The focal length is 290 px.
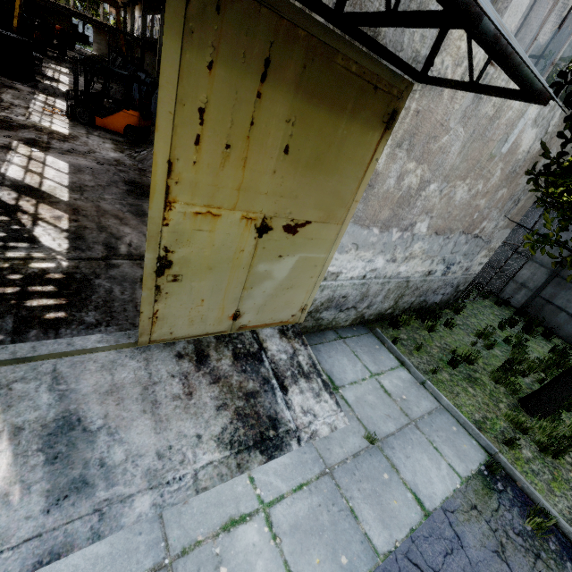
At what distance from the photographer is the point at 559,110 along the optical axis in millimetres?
5531

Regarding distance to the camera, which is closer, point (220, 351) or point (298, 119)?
point (298, 119)

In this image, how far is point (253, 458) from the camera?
3562 millimetres

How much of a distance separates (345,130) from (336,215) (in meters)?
1.14

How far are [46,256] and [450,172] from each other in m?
7.01

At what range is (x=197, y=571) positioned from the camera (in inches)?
103

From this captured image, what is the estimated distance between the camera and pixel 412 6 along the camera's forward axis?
2977mm

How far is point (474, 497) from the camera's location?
413 centimetres

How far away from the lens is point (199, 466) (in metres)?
3.27

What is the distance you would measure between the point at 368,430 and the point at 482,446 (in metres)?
2.23

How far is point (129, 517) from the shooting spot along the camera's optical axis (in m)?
2.75

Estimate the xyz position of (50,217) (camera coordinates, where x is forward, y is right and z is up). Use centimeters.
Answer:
(567, -467, 136)

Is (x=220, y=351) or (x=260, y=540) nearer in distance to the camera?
(x=260, y=540)

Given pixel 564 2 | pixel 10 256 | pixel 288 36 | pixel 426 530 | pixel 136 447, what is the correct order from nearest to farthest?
pixel 288 36 < pixel 136 447 < pixel 426 530 < pixel 10 256 < pixel 564 2

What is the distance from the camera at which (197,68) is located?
7.82ft

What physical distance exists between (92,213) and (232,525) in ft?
21.3

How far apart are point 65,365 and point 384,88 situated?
4978 millimetres

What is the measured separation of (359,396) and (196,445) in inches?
113

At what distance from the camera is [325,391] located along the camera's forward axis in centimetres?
470

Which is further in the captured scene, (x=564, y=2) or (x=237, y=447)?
(x=564, y=2)

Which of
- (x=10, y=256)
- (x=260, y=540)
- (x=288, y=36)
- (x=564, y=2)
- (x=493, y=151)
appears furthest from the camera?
(x=564, y=2)

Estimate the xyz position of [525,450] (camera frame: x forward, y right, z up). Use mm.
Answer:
(5254, 4392, -3013)

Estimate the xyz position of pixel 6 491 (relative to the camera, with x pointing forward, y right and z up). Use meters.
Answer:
(2.54, -2.48, -1.82)
